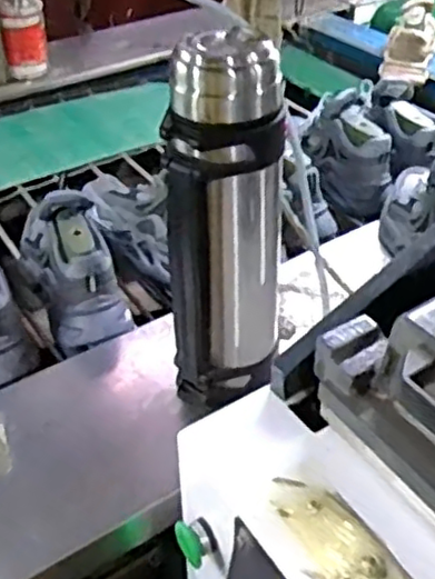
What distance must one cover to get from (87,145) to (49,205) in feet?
1.724

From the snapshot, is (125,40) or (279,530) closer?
(279,530)

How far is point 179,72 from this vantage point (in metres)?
0.644

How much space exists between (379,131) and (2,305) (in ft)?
2.117

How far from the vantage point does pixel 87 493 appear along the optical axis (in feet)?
2.553

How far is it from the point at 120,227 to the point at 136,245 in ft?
0.163

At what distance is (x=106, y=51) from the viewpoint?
1696mm

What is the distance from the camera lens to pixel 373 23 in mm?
1928

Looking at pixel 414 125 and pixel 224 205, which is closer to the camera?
pixel 224 205

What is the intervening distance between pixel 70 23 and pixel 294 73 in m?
0.593

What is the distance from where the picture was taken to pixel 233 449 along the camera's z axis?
2.092ft

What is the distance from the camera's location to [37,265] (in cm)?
102.9

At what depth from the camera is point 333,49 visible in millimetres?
1900

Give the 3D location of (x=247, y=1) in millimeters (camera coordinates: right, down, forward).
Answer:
(30, -287, 703)

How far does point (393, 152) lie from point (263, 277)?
48.1 centimetres

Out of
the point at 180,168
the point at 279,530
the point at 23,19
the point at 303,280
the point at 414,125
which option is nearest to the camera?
the point at 279,530

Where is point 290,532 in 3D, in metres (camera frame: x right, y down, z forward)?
(0.054, 0.178, 0.560)

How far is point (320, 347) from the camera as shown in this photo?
625 millimetres

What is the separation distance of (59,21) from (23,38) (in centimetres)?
22.0

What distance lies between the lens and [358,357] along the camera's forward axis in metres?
0.604

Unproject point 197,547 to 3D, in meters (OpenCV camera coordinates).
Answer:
(-0.017, 0.216, 0.643)

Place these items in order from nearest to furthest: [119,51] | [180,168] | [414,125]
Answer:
1. [180,168]
2. [414,125]
3. [119,51]

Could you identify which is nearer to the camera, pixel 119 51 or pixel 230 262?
pixel 230 262
